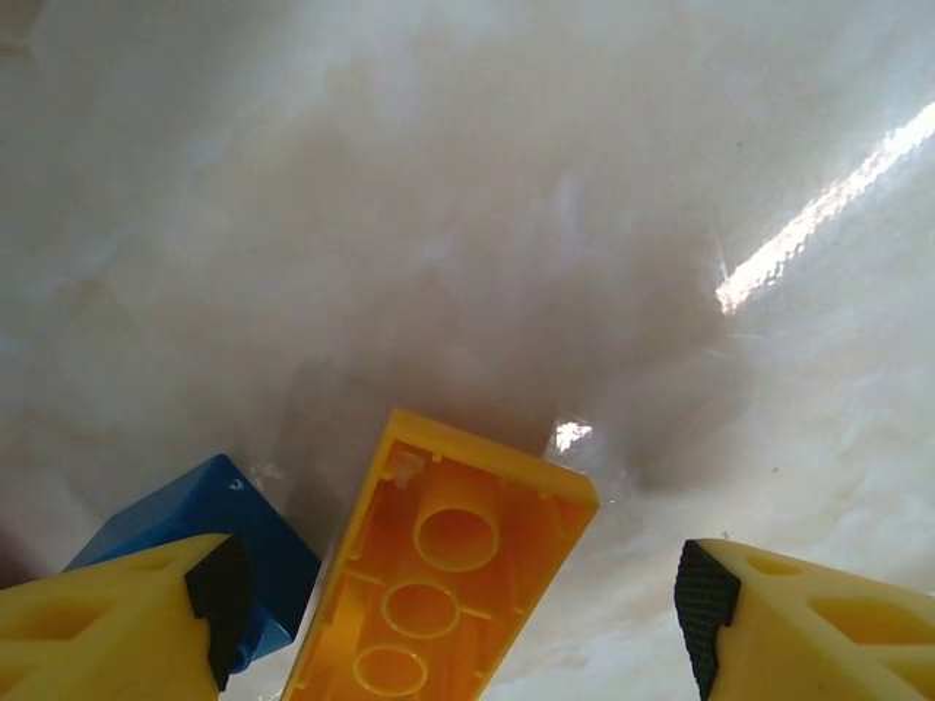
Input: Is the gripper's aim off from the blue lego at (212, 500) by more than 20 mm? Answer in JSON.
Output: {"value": true}
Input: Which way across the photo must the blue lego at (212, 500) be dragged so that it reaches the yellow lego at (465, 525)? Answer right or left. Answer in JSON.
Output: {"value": "right"}
